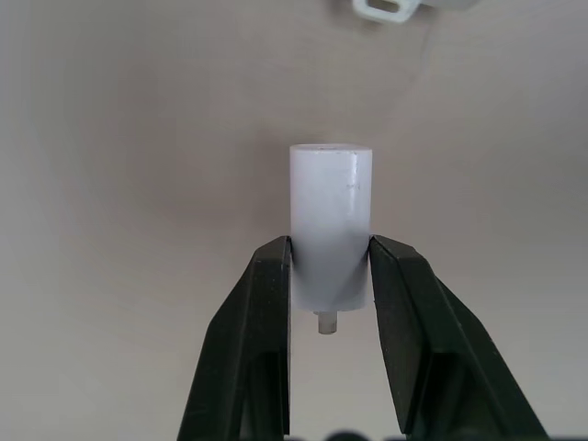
depth separation pixel column 323, row 274 to pixel column 364, row 98 ... 4 centimeters
pixel column 331, row 269 depth ... 10 centimeters
distance from camera to pixel column 400, row 65 ... 13 centimeters
estimated 3D distance, pixel column 323, row 274 to pixel column 364, row 98 ... 7 centimeters
camera distance difference pixel column 280, row 118 vs pixel column 392, row 373 ... 6 centimeters
3D distance between pixel column 280, row 118 and pixel column 273, row 321 ... 9 centimeters
